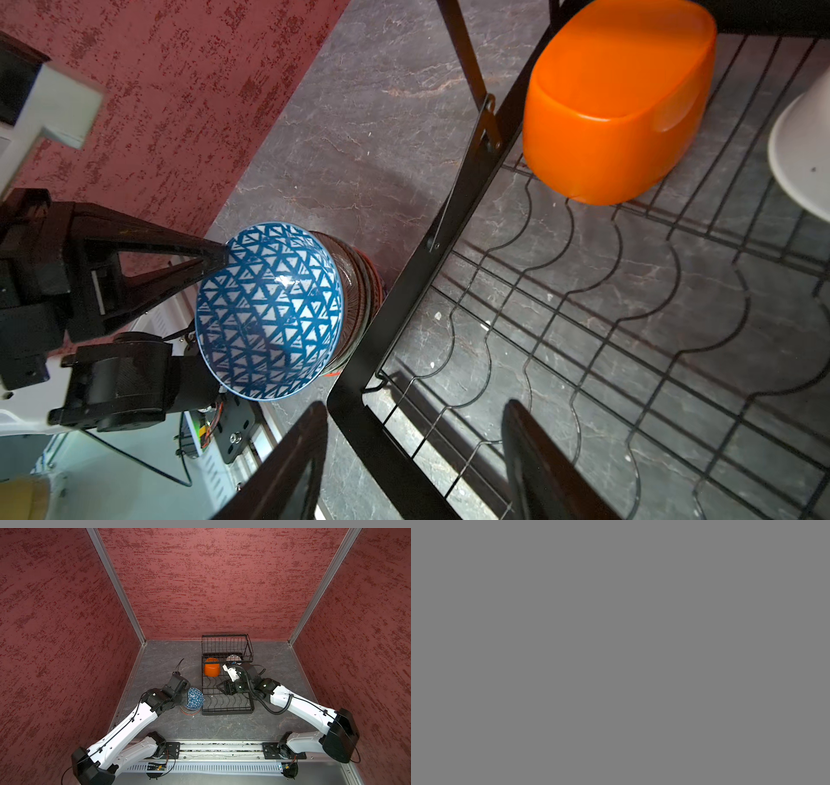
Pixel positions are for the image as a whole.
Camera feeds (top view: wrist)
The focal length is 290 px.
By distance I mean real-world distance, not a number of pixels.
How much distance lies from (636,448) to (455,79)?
376 millimetres

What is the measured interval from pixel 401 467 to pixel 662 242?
0.25 m

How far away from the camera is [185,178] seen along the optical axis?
535mm

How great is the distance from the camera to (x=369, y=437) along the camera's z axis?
23.7cm

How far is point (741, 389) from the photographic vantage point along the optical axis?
170 mm

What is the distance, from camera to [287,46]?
0.55m

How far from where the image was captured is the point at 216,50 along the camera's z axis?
48.3 cm

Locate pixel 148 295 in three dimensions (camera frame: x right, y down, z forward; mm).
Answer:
(-175, 25, 195)

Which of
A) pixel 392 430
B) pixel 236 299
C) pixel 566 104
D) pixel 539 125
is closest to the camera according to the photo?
pixel 566 104

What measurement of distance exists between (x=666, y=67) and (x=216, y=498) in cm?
57.4

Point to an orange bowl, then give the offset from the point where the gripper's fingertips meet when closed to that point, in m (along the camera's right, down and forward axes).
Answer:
[614, 103], offset (0.118, -0.132, 0.073)

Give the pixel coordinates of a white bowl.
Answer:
(798, 148)

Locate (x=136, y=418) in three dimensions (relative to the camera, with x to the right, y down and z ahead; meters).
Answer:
(-0.274, 0.152, 0.291)

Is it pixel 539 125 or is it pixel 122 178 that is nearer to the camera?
pixel 539 125

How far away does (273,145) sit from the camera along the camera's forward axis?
0.52 m

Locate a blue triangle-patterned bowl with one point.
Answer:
[269,310]

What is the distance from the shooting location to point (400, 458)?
237 mm

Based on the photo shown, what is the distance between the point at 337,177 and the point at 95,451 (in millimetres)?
632

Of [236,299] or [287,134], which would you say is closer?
[236,299]

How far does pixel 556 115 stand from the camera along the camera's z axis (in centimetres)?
18.7
